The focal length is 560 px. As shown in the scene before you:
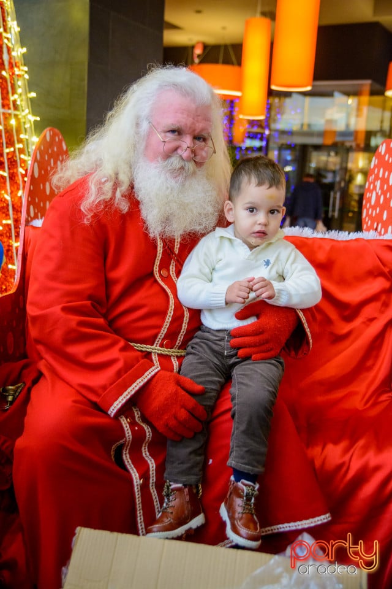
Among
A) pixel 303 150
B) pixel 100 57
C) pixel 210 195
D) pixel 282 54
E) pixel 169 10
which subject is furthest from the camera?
pixel 303 150

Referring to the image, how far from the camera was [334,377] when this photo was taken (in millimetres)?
2209

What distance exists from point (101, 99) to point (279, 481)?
4.46 metres

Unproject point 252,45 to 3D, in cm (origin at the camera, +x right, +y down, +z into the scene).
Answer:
(56, -247, 552)

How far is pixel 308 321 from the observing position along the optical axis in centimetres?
205

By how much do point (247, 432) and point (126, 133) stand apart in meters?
1.18

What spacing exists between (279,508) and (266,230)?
0.86m

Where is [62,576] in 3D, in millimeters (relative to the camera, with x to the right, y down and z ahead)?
(-301, 637, 1260)

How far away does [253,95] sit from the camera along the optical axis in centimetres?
586

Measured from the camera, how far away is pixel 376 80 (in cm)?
904

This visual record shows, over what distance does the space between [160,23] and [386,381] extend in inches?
198

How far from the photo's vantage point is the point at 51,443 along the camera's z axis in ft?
5.19

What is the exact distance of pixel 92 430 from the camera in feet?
5.41

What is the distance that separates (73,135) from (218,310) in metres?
3.85

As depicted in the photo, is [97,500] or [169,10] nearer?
[97,500]

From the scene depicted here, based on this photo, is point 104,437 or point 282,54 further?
point 282,54

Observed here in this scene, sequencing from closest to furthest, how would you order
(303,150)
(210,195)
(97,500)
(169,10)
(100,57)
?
(97,500), (210,195), (100,57), (169,10), (303,150)

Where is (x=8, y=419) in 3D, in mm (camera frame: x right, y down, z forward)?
(-613, 408, 1825)

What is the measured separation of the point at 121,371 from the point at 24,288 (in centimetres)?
72

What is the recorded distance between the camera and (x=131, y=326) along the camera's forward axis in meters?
1.89

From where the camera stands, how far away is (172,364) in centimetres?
190

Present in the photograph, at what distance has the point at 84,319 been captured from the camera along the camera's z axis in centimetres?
174

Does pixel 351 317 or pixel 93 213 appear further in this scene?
pixel 351 317
